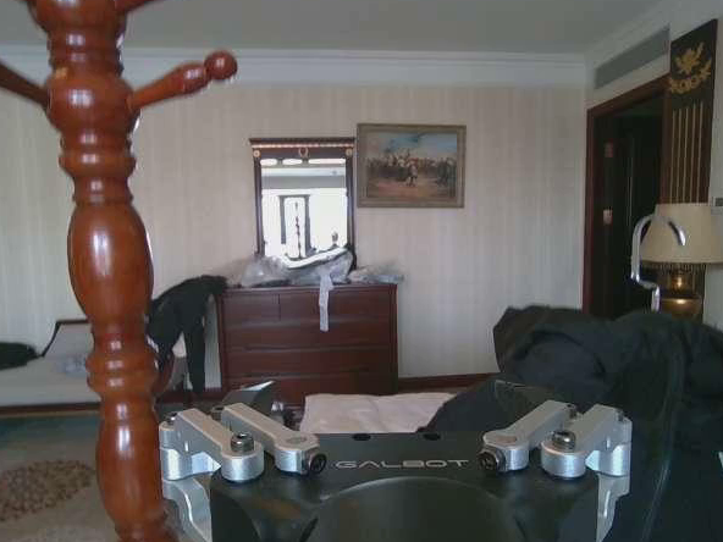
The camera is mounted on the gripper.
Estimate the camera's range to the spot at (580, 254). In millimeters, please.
Depth: 3809 millimeters.
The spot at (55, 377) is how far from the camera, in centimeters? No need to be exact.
I'd say 288 centimeters.
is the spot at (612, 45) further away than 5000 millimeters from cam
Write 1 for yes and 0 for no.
0
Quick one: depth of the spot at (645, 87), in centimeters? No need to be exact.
I'd say 304 centimeters.
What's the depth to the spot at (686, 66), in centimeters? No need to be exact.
Somewhere near 269 centimeters.
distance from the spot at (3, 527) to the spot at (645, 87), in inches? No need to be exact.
I'd say 163 inches.
